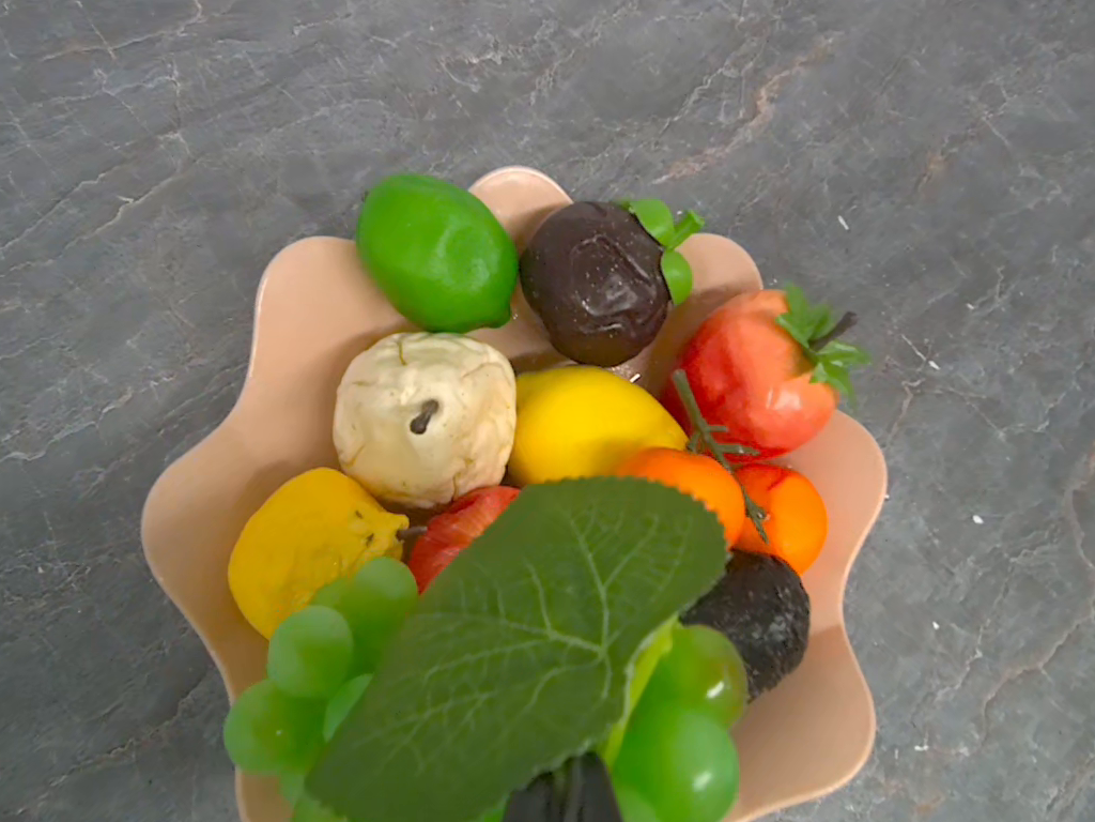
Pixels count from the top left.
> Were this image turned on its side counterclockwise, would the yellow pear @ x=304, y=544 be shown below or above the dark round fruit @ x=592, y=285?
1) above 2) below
2) below
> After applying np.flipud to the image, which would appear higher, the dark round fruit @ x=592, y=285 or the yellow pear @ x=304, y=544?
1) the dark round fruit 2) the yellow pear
2) the yellow pear
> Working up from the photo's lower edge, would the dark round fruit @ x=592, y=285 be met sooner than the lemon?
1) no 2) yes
1) no
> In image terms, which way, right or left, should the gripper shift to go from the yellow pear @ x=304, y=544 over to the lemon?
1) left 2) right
2) right
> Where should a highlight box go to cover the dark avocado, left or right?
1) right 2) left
1) right
